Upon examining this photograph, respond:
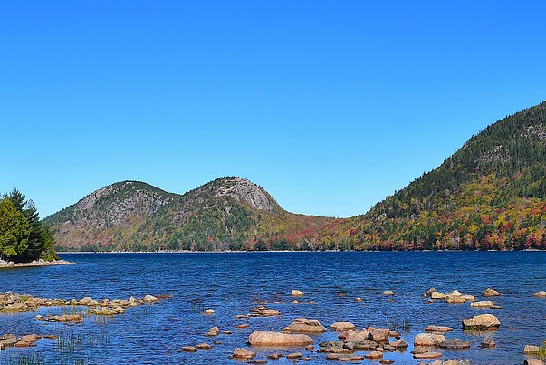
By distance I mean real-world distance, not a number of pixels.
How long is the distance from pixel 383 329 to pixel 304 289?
39581mm

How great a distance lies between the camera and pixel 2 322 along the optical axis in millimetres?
40022

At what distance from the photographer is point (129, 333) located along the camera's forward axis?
36716 millimetres

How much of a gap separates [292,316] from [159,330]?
9.95 meters

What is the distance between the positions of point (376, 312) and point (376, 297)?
13123 millimetres

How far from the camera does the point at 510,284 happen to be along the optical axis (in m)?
71.0

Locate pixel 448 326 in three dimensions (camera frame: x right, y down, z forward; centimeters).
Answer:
(982, 806, 3683)

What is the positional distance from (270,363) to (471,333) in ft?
42.1

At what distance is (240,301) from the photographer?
2287 inches

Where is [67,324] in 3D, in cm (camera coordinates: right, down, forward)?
(-1176, 825, 3957)

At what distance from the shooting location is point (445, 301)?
180ft

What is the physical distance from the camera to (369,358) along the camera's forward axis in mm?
27665

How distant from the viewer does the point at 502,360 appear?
26.3m

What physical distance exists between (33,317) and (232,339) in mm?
15597

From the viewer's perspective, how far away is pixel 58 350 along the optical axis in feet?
99.4

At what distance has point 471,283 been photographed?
75289 millimetres

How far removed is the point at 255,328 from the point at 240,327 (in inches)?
45.7

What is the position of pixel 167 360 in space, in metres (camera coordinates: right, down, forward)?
(-4.39, 7.46, 28.37)
